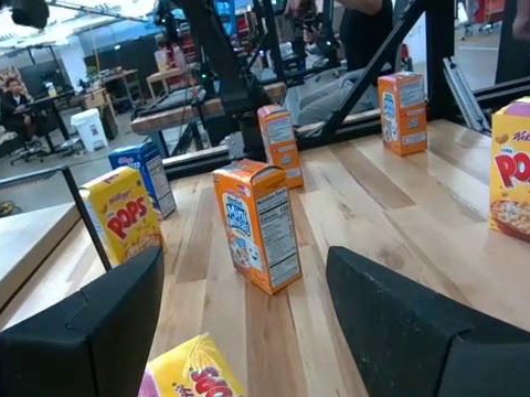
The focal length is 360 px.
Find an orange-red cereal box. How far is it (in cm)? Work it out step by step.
Location: (273, 115)
Opposite edges: (265, 150), (295, 143)
Size in pixels = √((295 - 265)² + (150 - 143)²) = 31 px
Physical size ≈ 4.7 cm
Depth = focal length × physical size / size in pixels = 360 × 4.7 / 31 = 54.6 cm
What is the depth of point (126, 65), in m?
4.448
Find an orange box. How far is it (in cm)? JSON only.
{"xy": [251, 182], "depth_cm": 31.5}
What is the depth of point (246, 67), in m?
0.679
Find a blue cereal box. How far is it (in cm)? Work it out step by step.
Location: (138, 156)
Opposite edges: (125, 146), (174, 201)
Size in pixels = √((174 - 125)² + (201 - 146)²) = 74 px
Physical size ≈ 12.4 cm
Depth = focal length × physical size / size in pixels = 360 × 12.4 / 74 = 60.3 cm
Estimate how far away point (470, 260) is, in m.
0.333
